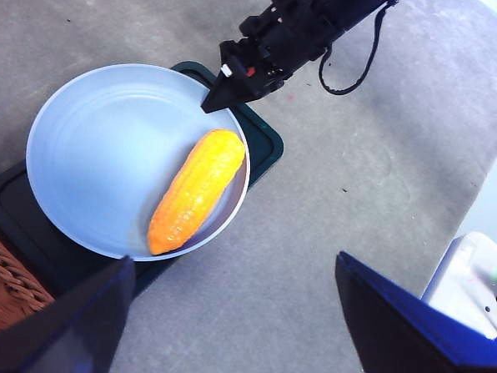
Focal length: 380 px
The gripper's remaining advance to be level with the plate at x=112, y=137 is 27 cm.
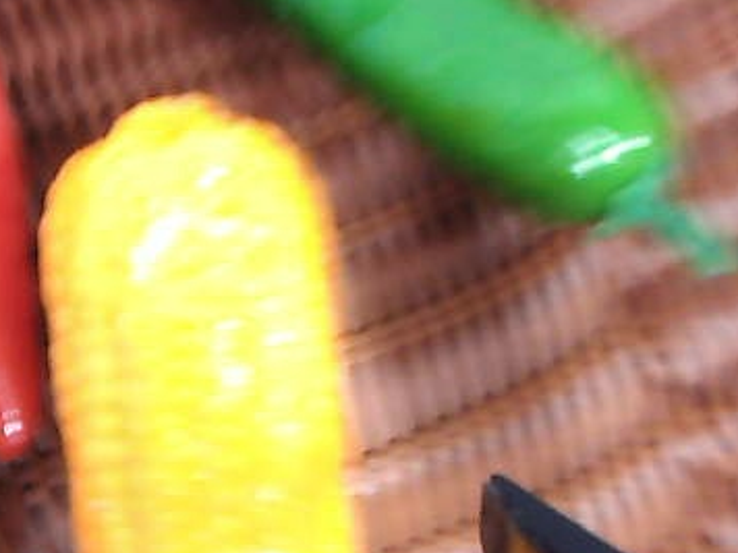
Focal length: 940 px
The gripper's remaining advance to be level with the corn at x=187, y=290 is 3 cm.
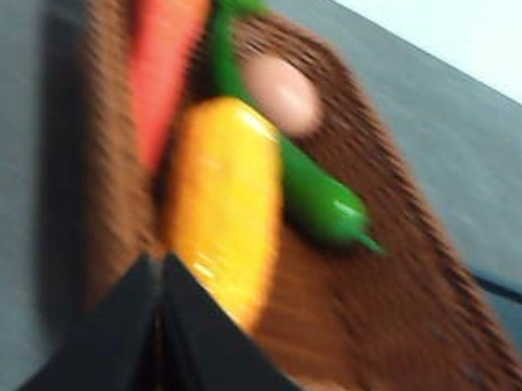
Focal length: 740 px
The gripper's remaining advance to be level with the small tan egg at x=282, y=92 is 31 cm.
